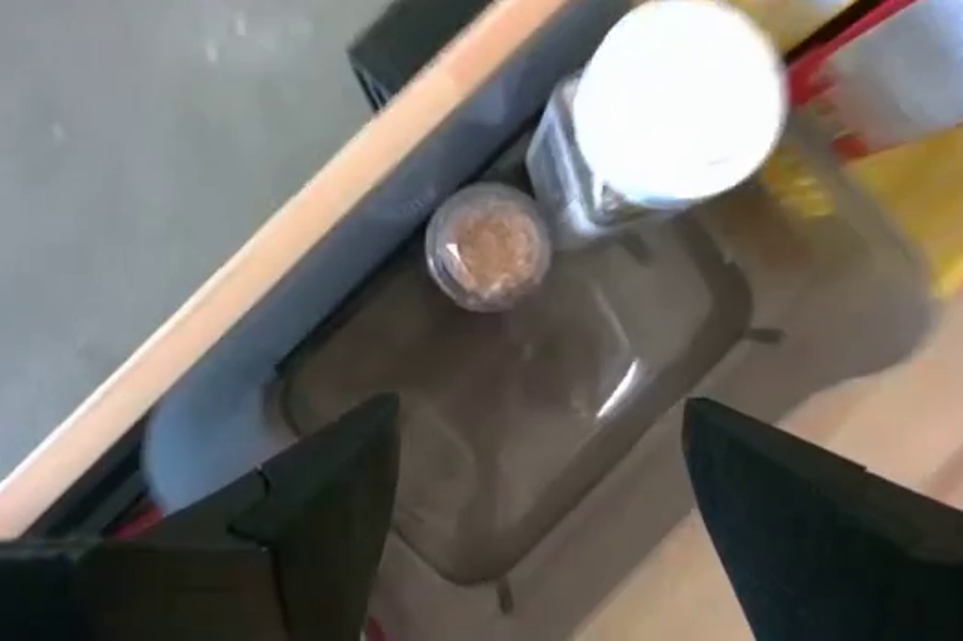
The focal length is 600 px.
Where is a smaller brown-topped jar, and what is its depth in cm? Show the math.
Pixel: (486, 247)
Endpoints: (448, 198), (526, 294)
Span in pixels = √((526 − 448)² + (294 − 198)²) = 124 px
Actual span ≈ 3.7 cm
Distance from the camera = focal length × actual span ÷ span in pixels = 600 × 3.7 ÷ 124 = 17.9 cm
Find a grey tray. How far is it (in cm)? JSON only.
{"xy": [504, 438], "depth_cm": 24.1}
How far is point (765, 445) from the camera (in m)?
0.083
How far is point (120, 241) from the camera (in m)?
1.054
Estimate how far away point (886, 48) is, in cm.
16.5
